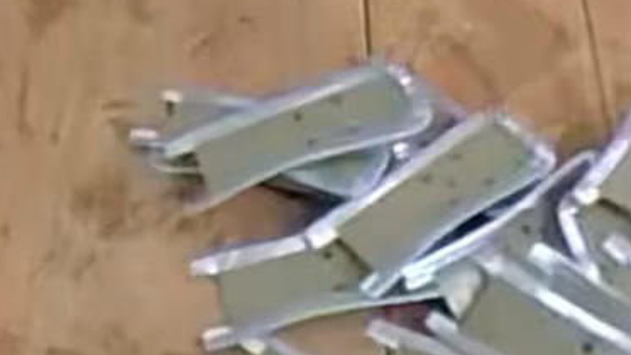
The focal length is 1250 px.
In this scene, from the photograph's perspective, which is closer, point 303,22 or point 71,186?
point 71,186

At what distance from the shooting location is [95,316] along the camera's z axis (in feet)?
1.769

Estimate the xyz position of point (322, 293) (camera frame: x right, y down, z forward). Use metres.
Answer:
(0.003, 0.051, 0.554)

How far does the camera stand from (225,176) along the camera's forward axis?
57.5 centimetres

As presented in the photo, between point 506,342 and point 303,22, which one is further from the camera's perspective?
point 303,22

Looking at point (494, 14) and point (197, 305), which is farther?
point (494, 14)

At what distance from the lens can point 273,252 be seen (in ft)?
1.859

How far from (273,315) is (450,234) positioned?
88 millimetres

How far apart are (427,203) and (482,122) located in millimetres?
55

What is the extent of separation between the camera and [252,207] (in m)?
0.574

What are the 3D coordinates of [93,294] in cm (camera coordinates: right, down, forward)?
(-9.8, 5.2, 54.6)

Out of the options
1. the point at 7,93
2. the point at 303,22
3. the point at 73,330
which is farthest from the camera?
the point at 303,22

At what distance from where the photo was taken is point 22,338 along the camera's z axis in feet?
1.739

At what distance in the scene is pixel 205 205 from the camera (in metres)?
0.571

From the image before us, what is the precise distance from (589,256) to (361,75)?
0.132 meters

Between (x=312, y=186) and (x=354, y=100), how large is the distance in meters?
0.044

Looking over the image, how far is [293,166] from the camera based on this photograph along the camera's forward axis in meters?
0.571

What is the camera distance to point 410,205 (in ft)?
1.894

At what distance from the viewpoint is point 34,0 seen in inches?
25.51

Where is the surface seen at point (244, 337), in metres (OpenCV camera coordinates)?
(-0.031, 0.070, 0.542)

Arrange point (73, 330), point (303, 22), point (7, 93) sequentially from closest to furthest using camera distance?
1. point (73, 330)
2. point (7, 93)
3. point (303, 22)

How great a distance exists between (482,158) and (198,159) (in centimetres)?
13.1

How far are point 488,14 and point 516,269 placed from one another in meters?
0.192
